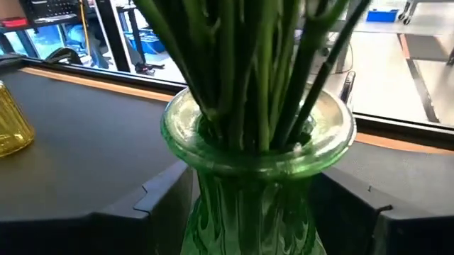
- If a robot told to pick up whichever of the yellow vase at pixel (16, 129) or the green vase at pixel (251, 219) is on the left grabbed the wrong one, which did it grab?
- The green vase.
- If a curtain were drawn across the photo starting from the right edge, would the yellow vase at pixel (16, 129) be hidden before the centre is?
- No.
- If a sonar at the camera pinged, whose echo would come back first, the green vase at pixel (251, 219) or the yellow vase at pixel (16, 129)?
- The green vase.
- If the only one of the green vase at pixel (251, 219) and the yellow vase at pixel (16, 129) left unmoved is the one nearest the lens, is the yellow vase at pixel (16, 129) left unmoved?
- No.
